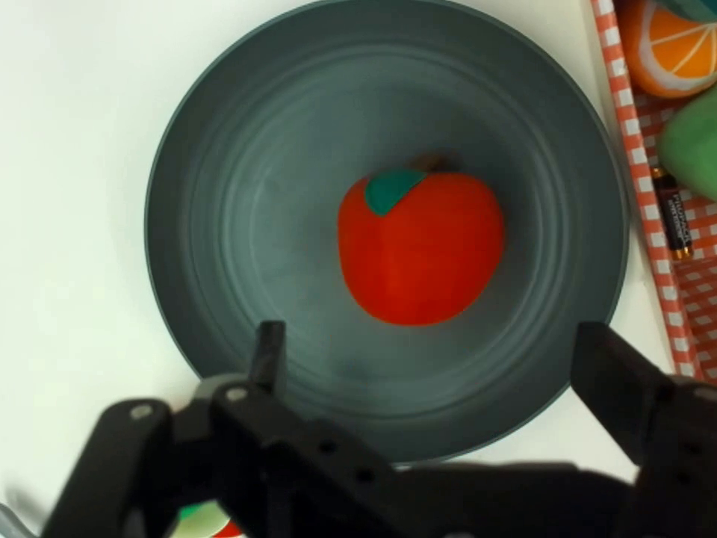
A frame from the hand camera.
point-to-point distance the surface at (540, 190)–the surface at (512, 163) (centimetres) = 2
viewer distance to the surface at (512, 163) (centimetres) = 30
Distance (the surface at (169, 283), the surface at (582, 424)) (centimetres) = 26
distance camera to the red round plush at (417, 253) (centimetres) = 25
